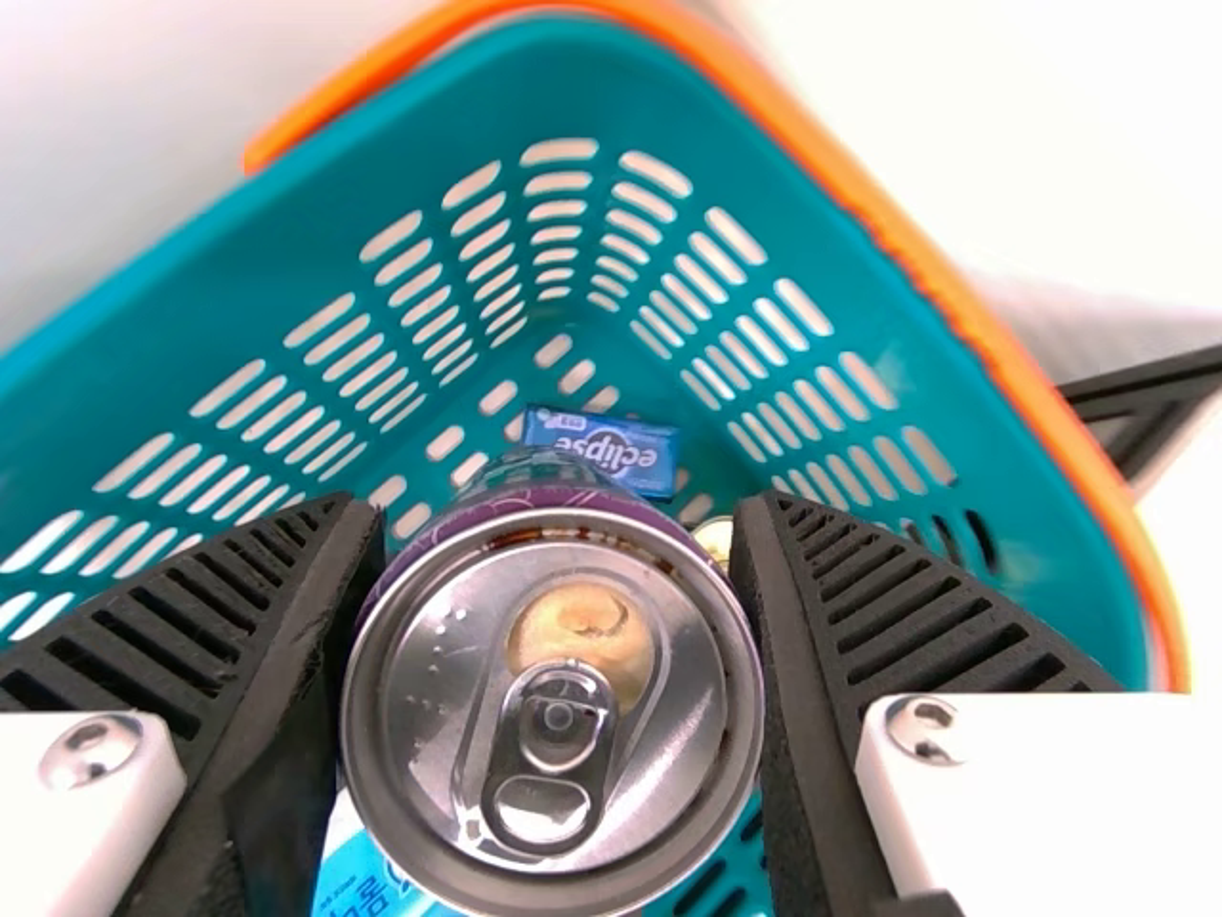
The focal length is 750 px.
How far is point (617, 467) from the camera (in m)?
0.355
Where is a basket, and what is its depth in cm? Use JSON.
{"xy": [587, 214], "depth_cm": 28.5}
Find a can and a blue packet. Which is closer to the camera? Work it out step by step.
Can: at (554, 705), depth ≈ 9.4 cm
Blue packet: at (634, 453), depth ≈ 35.7 cm
Compare the depths: 9.4 < 35.7
Closer to the camera: can
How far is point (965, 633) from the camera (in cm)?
8.4
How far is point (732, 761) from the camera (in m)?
0.098
